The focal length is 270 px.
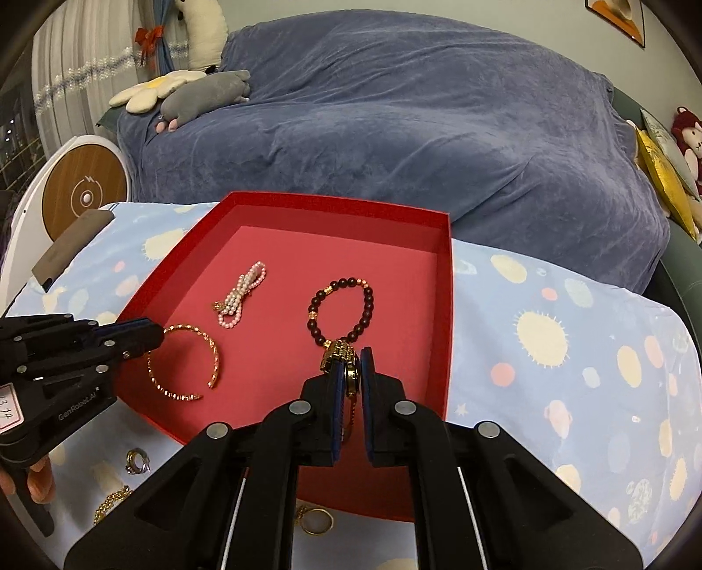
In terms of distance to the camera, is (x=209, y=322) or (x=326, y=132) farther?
(x=326, y=132)

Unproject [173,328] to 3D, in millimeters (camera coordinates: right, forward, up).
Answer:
(-163, 206, -40)

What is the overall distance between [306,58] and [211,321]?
124.9cm

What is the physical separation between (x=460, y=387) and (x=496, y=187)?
23.52 inches

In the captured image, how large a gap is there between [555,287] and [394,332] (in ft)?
0.670

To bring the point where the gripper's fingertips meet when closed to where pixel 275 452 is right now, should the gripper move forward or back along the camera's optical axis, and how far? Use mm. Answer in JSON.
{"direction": "back", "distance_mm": 70}

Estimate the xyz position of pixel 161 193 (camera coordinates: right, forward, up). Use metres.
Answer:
(-0.776, 0.860, 0.373)

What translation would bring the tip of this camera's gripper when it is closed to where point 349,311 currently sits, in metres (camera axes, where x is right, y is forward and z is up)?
(-0.003, 0.095, 0.015)

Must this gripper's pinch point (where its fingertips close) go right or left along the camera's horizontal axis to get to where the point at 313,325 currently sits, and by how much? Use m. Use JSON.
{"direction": "left", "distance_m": 0.031}

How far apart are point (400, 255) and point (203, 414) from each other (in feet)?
0.745

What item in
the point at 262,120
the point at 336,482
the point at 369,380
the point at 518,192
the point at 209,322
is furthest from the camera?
the point at 262,120

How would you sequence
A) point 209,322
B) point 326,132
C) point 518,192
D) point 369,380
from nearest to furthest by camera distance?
point 369,380 < point 209,322 < point 518,192 < point 326,132

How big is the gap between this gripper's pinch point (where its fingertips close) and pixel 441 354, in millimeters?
62

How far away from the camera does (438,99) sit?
0.772 m

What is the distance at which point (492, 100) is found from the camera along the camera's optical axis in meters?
0.732

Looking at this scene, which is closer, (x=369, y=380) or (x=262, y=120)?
(x=369, y=380)

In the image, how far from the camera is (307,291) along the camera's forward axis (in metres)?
0.239

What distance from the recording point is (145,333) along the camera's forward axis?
13.8cm

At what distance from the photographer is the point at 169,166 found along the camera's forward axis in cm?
78.8

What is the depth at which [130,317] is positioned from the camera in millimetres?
167

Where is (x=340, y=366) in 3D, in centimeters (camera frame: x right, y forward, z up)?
(-0.5, 10.7, -3.3)

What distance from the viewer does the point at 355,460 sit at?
143 millimetres

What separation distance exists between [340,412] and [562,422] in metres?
0.194

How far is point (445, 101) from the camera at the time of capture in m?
0.767

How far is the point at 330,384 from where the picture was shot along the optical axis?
9.4cm

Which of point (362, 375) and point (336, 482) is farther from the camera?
point (336, 482)

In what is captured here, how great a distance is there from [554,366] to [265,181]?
816 mm
